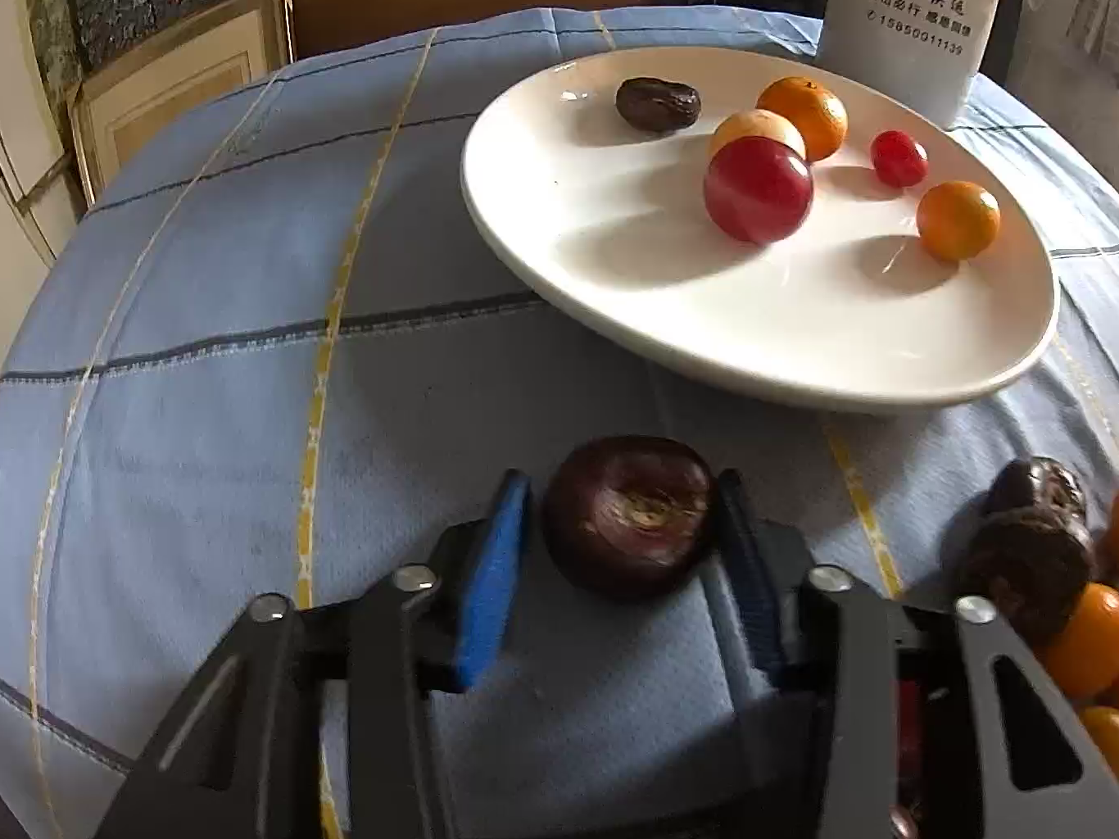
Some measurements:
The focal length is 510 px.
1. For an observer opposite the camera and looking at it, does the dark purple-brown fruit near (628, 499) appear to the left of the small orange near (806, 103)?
no
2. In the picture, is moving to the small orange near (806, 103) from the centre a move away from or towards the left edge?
away from
